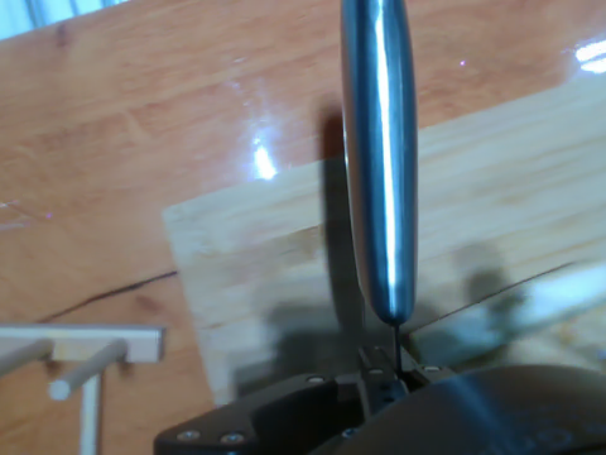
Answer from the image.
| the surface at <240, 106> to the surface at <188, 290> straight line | 4.6 inches |
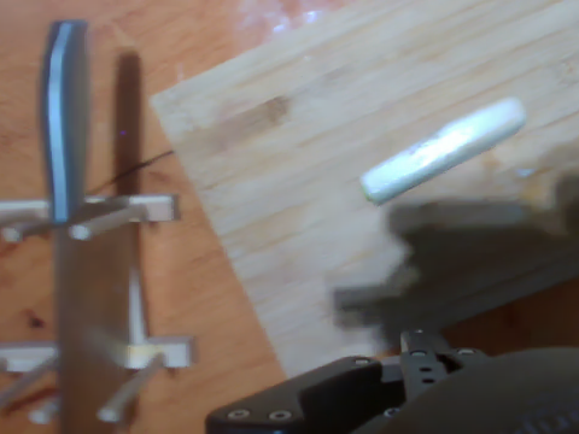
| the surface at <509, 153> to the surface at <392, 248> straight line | 4.2 inches |
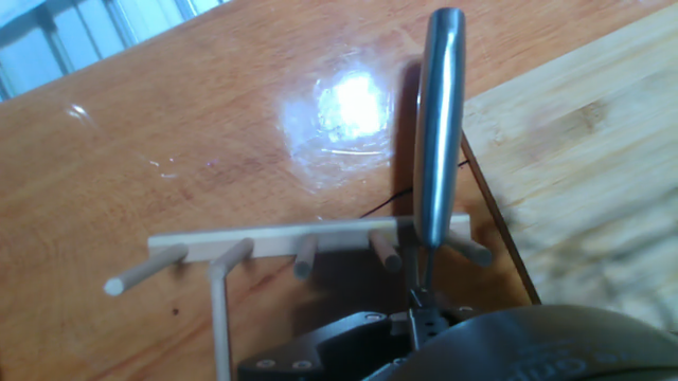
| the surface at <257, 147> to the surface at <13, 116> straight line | 6.5 inches |
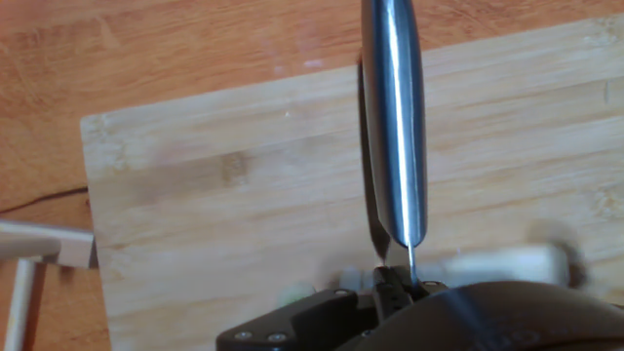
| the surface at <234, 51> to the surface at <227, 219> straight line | 4.2 inches |
